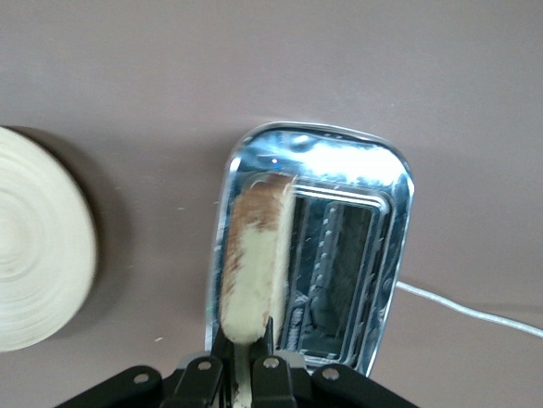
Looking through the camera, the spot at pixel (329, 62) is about 43 centimeters away.
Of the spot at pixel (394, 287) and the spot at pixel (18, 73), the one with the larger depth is the spot at pixel (18, 73).
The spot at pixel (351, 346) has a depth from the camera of 32 centimeters.
